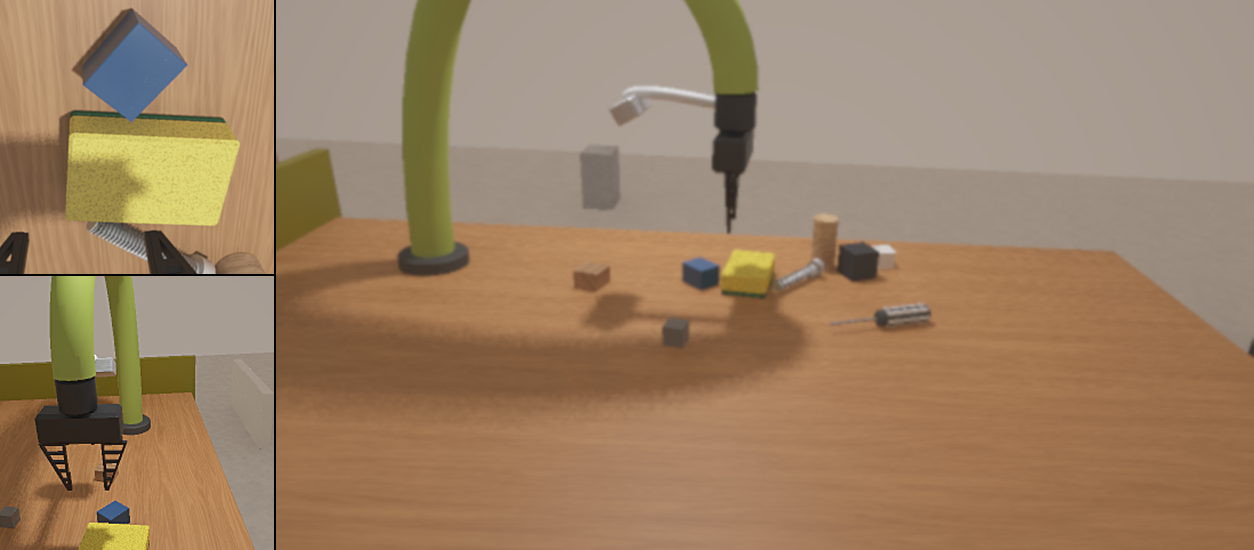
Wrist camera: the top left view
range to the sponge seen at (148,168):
23.3 centimetres
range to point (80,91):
23.8 centimetres
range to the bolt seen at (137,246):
27.7 centimetres
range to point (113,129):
22.7 centimetres
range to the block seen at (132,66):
20.5 centimetres
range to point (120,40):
20.0 centimetres
